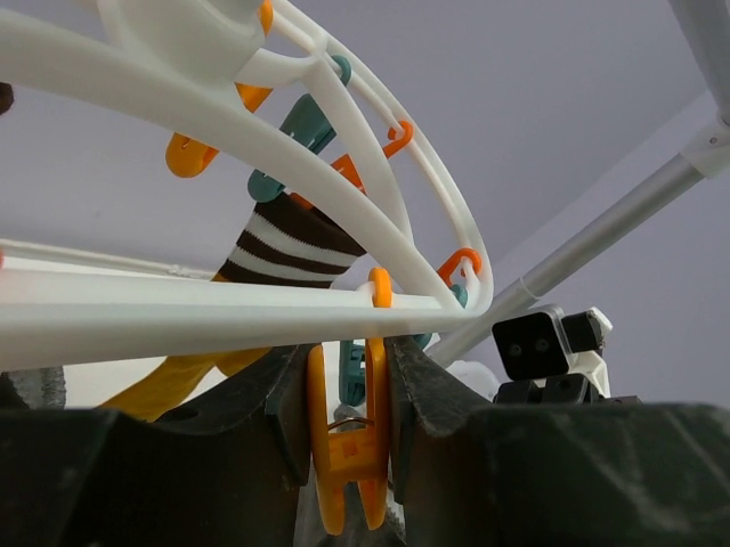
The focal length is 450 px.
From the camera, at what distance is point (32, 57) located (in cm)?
6.2

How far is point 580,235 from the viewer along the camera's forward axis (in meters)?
0.297

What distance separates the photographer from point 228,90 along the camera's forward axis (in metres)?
0.089

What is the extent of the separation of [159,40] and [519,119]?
1.950 ft

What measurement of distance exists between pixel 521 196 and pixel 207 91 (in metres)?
0.720

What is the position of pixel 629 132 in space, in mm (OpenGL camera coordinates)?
(407, 230, -690)

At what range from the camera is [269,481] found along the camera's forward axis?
0.076 m

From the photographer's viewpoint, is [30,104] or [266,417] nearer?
[266,417]

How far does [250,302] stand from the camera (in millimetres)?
83

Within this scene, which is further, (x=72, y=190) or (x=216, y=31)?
(x=72, y=190)

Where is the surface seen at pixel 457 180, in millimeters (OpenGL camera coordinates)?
(132, 146, -655)

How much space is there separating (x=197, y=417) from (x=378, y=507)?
6.2 cm

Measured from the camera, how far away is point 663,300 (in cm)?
66.0

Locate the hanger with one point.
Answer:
[172, 313]

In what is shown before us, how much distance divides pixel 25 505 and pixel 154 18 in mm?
78

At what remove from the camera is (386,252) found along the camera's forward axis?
0.124 metres

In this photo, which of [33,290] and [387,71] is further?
[387,71]

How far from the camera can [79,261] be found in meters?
0.514

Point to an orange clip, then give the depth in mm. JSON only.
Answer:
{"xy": [348, 457], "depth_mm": 112}
